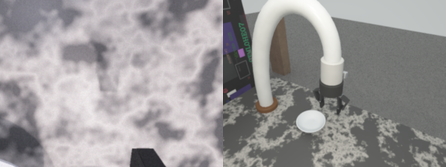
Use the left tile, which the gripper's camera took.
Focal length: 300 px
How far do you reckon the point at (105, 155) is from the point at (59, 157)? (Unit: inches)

Approximately 1 in.

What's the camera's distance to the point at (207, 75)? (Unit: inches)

It's roughly 7 in from the lens.

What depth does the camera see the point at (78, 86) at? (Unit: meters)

About 0.17 m from the camera.

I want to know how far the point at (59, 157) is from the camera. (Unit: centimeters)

I'd estimate 18 cm.

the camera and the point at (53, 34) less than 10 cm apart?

no

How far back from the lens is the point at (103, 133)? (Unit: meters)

Close to 0.18 m.

